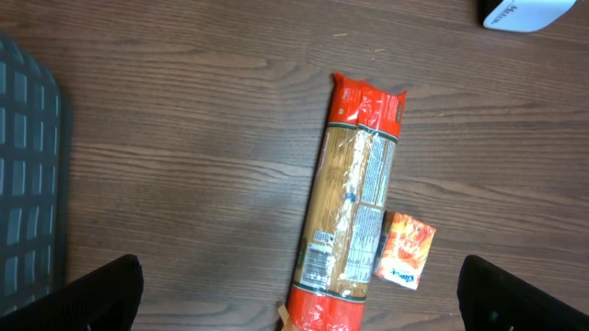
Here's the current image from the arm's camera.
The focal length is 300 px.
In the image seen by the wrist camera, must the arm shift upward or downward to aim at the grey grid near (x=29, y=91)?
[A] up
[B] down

[A] up

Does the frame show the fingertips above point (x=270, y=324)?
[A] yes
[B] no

[A] yes

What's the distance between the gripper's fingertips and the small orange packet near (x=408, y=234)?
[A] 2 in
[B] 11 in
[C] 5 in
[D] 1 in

[B] 11 in

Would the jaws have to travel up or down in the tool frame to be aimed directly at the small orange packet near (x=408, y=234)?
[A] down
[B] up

[A] down

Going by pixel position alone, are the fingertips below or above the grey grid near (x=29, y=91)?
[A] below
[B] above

[A] below

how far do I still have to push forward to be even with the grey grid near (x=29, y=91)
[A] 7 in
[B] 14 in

[A] 7 in

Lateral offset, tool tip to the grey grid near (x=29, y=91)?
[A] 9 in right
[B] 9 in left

[B] 9 in left

